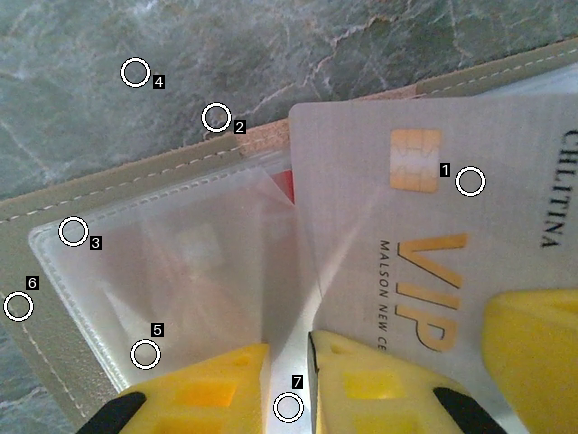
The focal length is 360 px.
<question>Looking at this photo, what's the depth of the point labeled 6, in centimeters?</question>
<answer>Around 8.2 centimeters.</answer>
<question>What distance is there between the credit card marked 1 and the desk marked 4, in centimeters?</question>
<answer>Around 6.7 centimeters.</answer>
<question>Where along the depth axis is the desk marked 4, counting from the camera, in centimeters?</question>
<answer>Around 7.2 centimeters.</answer>
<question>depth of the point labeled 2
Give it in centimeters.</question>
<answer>Around 7.8 centimeters.</answer>
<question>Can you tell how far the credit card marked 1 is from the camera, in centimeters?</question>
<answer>Around 5.8 centimeters.</answer>
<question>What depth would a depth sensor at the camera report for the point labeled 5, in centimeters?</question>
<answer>Around 8.2 centimeters.</answer>
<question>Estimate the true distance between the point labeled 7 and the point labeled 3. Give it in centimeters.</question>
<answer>Around 7.0 centimeters.</answer>
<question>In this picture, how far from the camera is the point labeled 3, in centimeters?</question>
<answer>Around 7.3 centimeters.</answer>
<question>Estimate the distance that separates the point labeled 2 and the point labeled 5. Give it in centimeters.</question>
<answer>Around 5.7 centimeters.</answer>
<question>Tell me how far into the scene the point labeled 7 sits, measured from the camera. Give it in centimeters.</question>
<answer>Around 9.6 centimeters.</answer>
